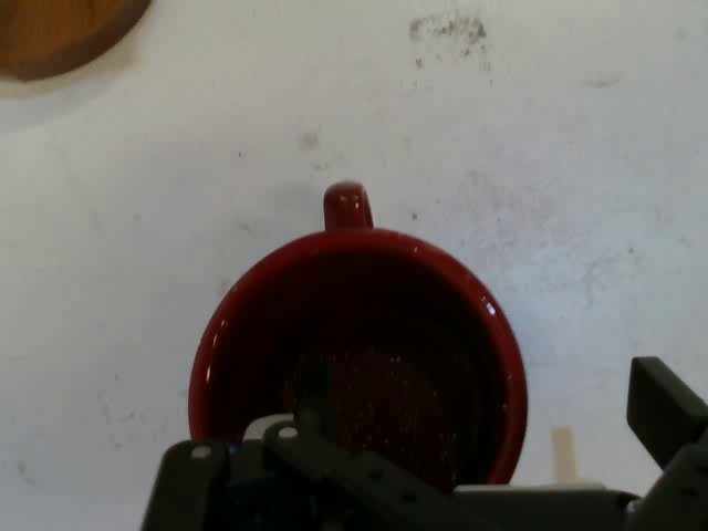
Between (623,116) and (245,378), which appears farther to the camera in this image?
(623,116)

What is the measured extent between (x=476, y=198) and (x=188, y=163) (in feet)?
0.44

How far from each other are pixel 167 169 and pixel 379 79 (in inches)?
4.23

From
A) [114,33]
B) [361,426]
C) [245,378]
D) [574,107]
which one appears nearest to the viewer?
[245,378]

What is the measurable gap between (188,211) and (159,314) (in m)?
0.05

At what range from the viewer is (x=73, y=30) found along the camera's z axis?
1.064 feet

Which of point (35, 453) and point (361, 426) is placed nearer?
point (361, 426)

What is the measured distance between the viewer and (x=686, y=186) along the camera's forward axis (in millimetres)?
275

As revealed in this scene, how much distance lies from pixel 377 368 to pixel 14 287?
175mm

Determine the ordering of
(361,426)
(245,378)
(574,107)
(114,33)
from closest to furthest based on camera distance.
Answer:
1. (245,378)
2. (361,426)
3. (574,107)
4. (114,33)

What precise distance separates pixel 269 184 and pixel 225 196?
0.070 ft

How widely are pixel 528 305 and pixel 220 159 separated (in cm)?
15.3

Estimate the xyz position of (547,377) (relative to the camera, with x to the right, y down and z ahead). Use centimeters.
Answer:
(7.6, 4.5, 26.6)

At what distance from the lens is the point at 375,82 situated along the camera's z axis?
309 mm

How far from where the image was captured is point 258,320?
0.22 m

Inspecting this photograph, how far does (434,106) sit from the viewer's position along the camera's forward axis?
0.30m

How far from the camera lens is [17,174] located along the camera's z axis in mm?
326

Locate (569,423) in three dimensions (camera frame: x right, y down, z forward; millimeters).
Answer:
(83, 61, 261)

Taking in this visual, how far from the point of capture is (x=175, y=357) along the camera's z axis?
29.2 centimetres

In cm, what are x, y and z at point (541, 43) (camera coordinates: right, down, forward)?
(8.3, -9.9, 30.0)

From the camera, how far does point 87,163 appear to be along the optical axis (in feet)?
1.05

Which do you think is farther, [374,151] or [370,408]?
[374,151]

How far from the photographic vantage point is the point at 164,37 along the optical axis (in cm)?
33.2
